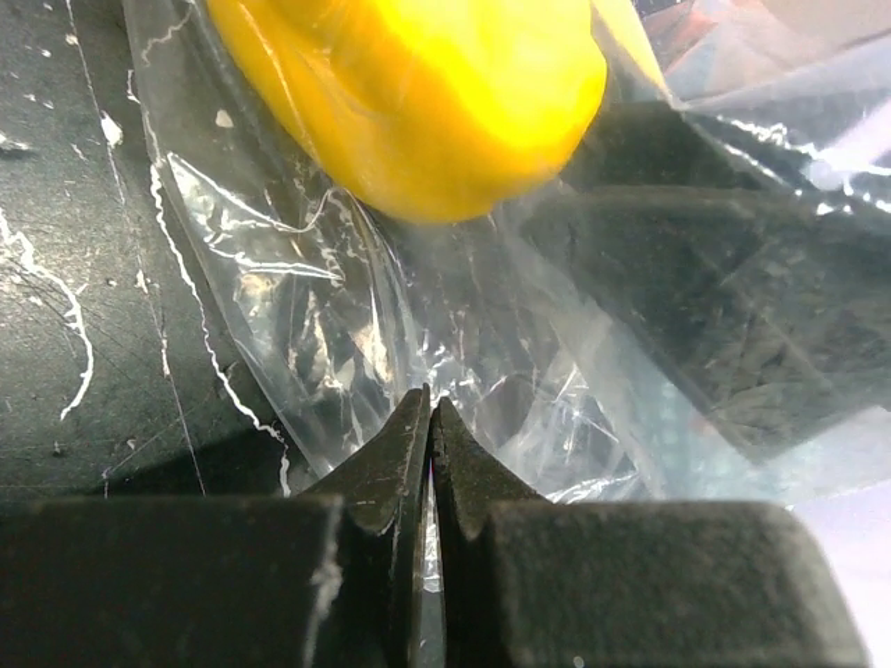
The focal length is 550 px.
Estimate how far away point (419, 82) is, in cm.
11.0
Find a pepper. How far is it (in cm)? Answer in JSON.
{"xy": [440, 107], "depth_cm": 11.2}
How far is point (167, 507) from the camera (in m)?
0.033
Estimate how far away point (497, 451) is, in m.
0.219
